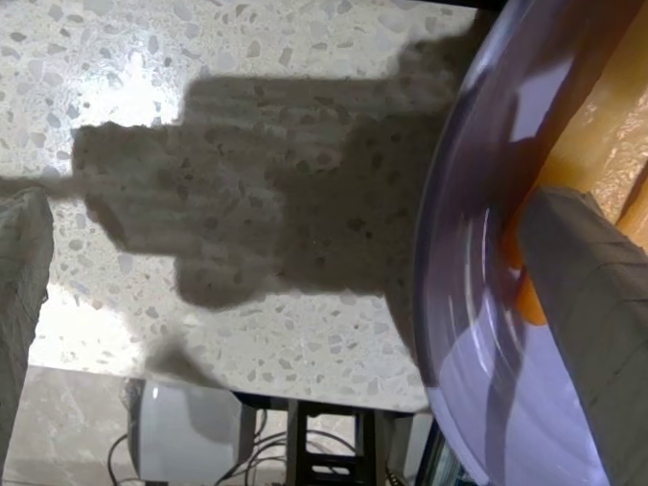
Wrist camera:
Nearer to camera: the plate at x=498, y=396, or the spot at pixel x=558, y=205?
the spot at pixel x=558, y=205
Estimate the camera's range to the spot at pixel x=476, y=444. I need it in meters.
0.149m
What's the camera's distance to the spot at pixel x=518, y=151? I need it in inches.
5.2in
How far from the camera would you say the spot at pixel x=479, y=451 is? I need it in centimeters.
15.0cm
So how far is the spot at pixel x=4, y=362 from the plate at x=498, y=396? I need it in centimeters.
11.0cm
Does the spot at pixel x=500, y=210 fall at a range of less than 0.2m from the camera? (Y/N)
Y
